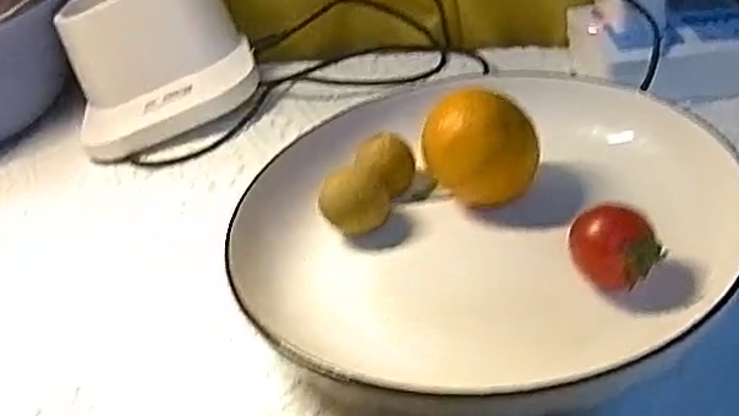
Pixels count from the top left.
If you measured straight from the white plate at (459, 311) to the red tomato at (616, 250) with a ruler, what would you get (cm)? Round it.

Best guess: 5 cm.

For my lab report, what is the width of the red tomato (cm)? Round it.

I'd estimate 3 cm.

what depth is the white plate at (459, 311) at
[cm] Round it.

I'd estimate 24 cm.

